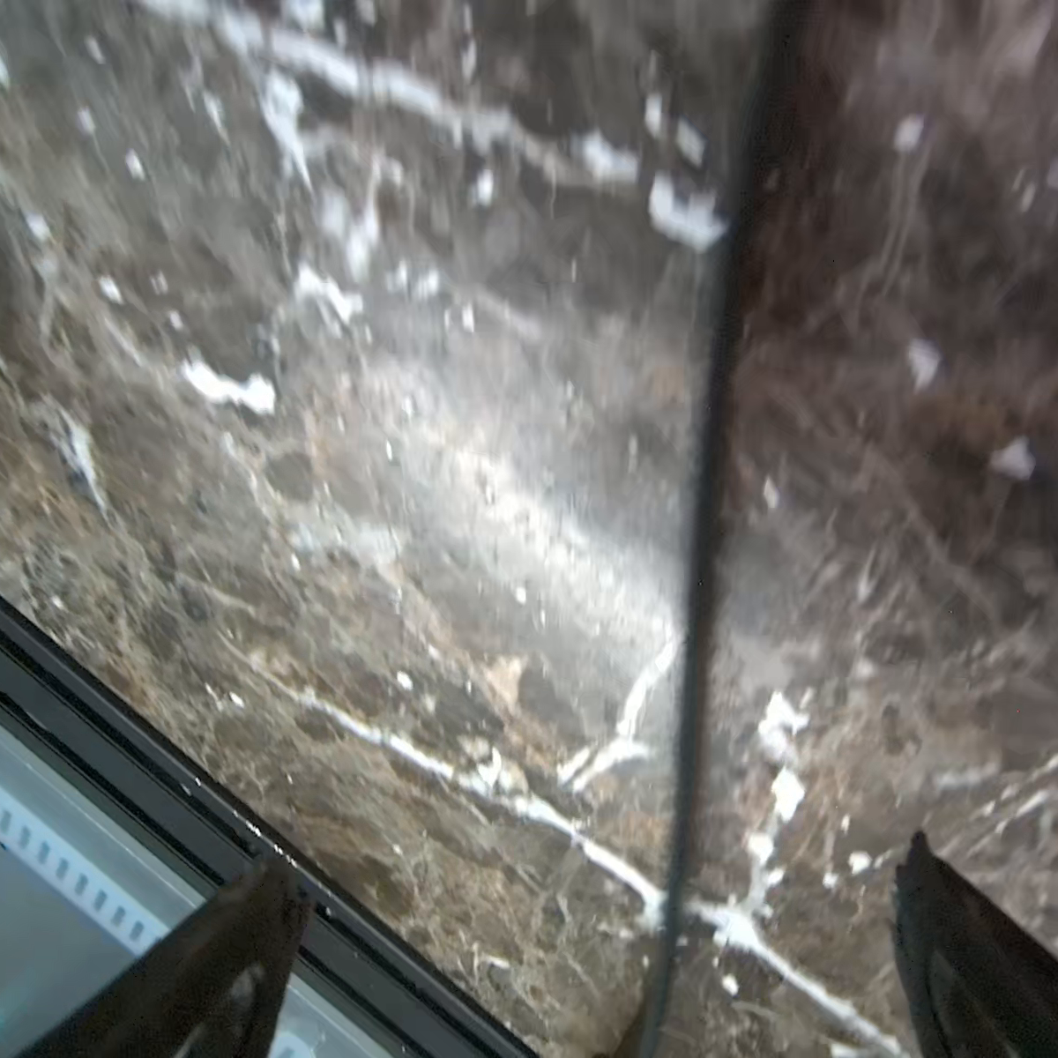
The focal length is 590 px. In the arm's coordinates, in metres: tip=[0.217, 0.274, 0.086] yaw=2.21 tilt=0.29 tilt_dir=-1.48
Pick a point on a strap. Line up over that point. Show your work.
Strap: at (701, 514)
Going straight down, the gripper lands at: (662, 651)
Gap right in the image ≈ 0.008 m
Gap up in the image ≈ 0.038 m
Image right, in the arm's axes = (cos(yaw), sin(yaw)) = (cos(2.21), sin(2.21)) = (-0.597, 0.803)
Image up, in the arm's axes = (-sin(yaw), cos(yaw)) = (-0.803, -0.597)
Move = gap right × image right + gap up × image up = 0.008 × (-0.597, 0.803) + 0.038 × (-0.803, -0.597) = (-0.035, -0.016) m
New position = tip + move = (0.217, 0.274) + (-0.035, -0.016) = (0.182, 0.258) m
Distance to move = √((-0.035)² + (-0.016)²) = 0.038 m
Already lined up (within 0.02 m)? 0.038 ≥ 0.02, so no
